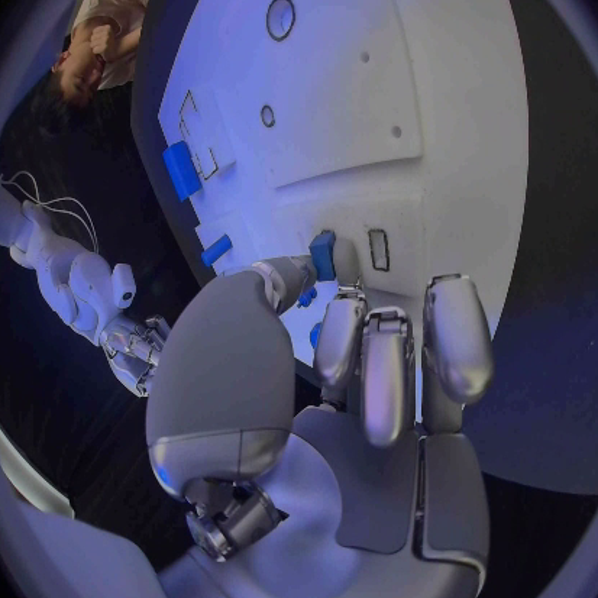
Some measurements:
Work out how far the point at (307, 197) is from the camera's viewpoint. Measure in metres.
0.134
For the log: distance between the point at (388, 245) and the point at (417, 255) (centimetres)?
1.7
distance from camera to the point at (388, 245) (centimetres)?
10.6
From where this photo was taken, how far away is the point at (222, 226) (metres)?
0.230
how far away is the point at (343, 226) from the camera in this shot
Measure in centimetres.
12.1
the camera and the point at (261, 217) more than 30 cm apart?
no
